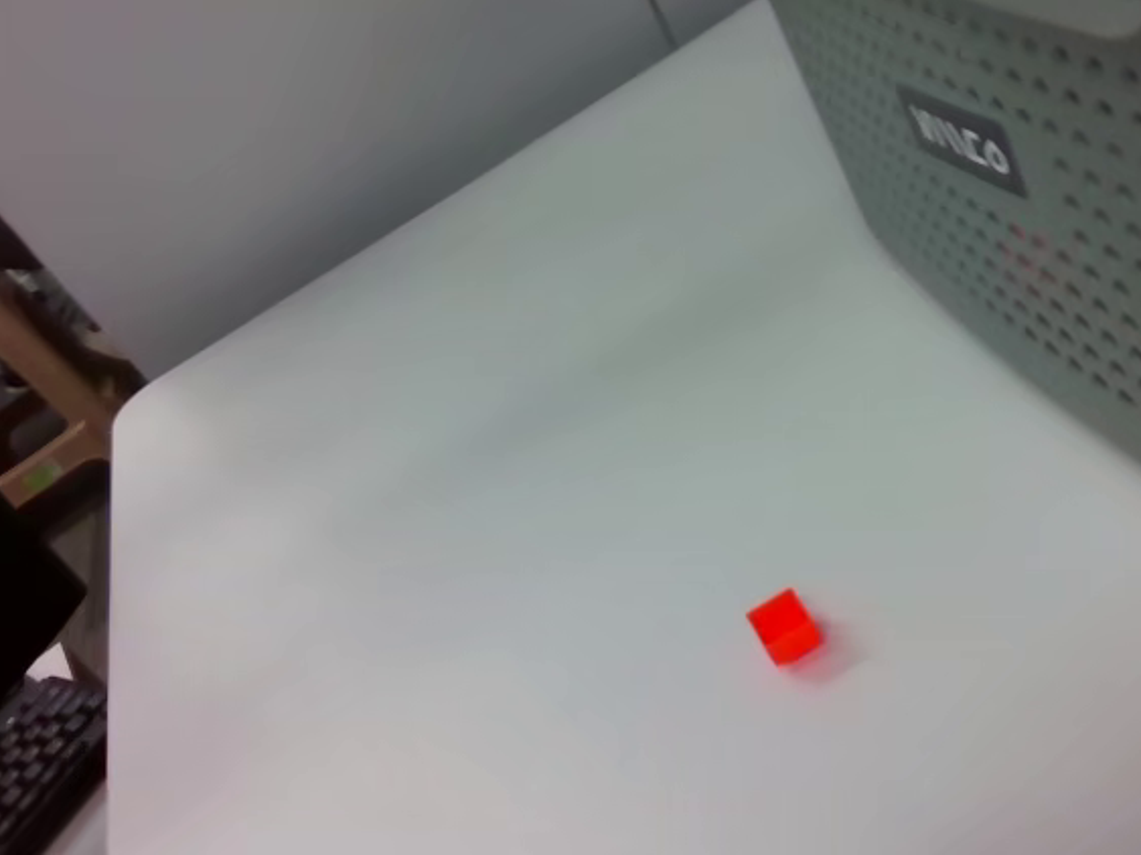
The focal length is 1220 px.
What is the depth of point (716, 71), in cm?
67.9
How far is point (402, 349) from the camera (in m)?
0.599
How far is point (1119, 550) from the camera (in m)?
0.324
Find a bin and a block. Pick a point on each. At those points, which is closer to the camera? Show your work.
Bin: pixel (1083, 187), depth ≈ 27.0 cm
Block: pixel (783, 627), depth ≈ 34.2 cm
Compare the depths: 27.0 < 34.2
Closer: bin
